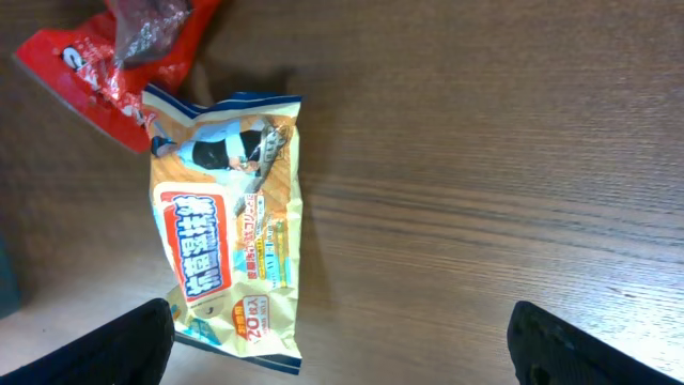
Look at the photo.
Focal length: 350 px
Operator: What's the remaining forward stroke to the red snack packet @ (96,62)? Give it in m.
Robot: 0.202
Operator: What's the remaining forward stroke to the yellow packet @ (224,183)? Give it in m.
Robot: 0.140
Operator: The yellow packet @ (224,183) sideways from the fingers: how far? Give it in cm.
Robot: left by 7.7
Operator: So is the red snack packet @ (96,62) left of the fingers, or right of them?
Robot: left
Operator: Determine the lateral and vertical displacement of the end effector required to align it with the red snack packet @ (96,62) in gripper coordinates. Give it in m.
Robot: left by 0.184, then up by 0.052
